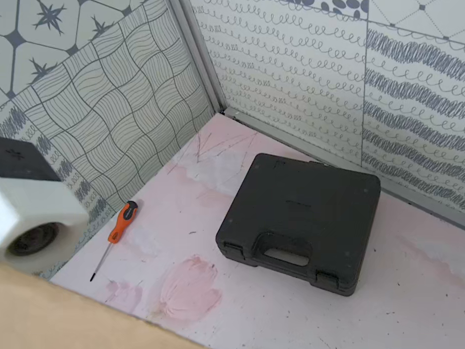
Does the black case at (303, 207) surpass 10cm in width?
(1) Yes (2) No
1
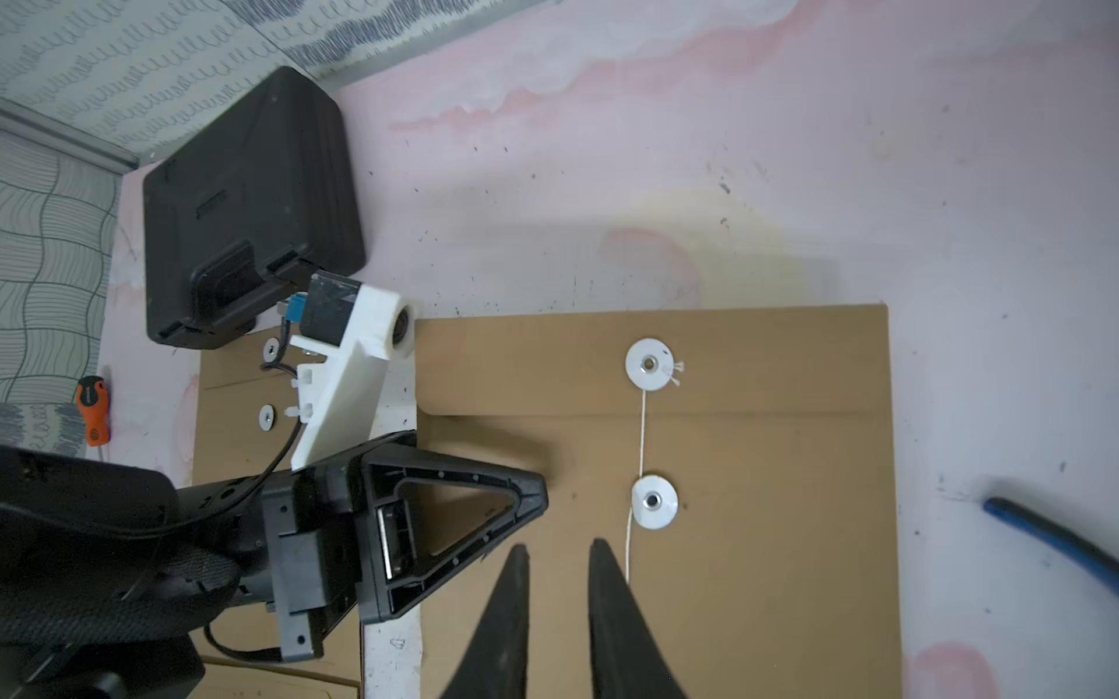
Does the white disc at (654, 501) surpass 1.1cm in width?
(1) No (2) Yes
2
